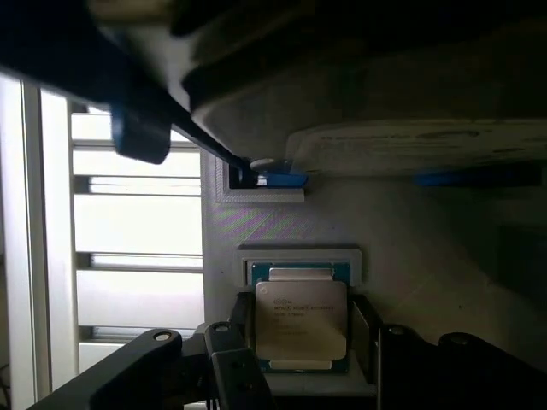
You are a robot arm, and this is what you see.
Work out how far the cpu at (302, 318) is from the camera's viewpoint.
6.0 inches
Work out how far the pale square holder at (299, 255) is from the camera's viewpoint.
6.1 inches
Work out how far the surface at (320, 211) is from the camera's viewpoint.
6.4 inches
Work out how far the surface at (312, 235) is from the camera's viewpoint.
6.4 inches
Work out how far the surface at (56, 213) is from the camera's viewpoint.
6.8 inches
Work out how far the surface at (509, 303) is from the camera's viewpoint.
6.4 inches
